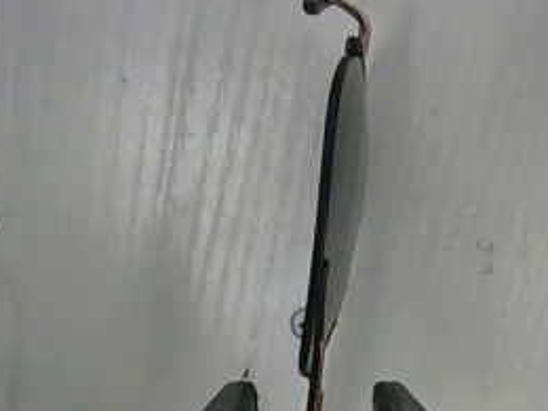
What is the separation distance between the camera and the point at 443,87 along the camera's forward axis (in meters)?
0.185

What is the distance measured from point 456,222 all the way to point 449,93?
2.9 centimetres

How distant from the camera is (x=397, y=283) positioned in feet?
0.633

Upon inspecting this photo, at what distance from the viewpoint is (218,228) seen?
0.646 feet

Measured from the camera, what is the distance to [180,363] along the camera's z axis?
20.3cm

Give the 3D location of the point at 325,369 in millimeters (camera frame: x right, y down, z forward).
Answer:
(13, 40, 198)

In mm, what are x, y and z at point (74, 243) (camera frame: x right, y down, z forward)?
(-48, 10, 202)

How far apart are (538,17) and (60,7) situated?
10.6 cm

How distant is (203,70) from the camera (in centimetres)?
19.2

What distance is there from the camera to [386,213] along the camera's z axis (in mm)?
191

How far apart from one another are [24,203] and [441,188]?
9.9 cm

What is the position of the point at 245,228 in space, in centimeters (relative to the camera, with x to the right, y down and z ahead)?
(-0.7, 0.6, 19.6)

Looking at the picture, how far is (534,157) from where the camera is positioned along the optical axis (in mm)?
185

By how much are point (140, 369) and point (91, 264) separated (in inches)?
1.13

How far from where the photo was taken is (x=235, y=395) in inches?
5.27

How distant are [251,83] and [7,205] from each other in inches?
2.61

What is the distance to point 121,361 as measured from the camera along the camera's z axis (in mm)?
205
